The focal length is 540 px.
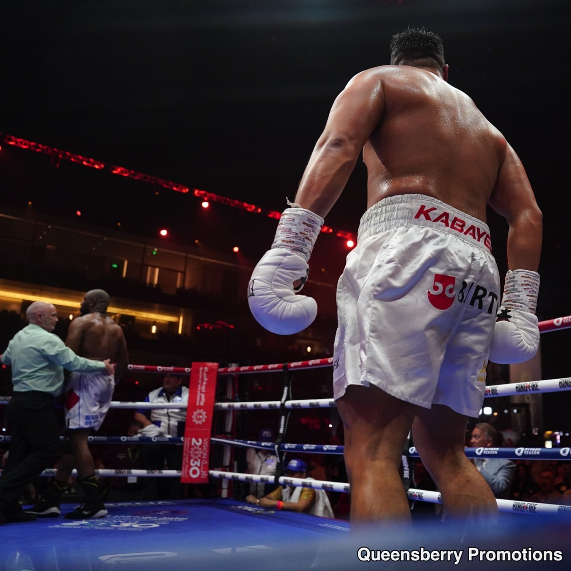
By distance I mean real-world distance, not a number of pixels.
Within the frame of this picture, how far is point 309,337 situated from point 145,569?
15329 mm

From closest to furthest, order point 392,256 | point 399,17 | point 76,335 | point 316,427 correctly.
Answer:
point 392,256 → point 76,335 → point 399,17 → point 316,427

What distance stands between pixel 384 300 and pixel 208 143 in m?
7.19

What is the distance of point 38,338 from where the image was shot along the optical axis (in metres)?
3.03

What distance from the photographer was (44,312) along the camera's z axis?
3.17 metres

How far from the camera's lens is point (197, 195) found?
559 inches

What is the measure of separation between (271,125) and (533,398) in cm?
776

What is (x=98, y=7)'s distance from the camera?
198 inches

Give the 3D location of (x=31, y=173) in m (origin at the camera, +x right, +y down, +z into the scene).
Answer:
(-6.02, -2.66, 12.80)

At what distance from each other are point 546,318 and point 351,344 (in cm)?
951

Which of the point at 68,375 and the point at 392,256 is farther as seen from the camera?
the point at 68,375

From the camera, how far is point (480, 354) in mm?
1204

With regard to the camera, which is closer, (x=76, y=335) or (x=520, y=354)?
(x=520, y=354)

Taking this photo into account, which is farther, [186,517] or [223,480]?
[223,480]

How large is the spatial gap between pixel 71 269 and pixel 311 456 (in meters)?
9.47

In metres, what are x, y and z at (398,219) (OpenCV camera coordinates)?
(0.25, -0.15, 1.20)

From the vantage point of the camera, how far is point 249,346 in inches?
608

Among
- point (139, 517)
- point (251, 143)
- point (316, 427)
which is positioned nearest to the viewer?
point (139, 517)

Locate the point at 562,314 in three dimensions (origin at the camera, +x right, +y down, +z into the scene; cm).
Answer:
(477, 50, 930)

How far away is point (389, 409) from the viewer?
41.8 inches

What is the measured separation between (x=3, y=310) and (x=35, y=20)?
9440mm

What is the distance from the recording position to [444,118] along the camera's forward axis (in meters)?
1.32

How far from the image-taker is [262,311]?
1.06 m
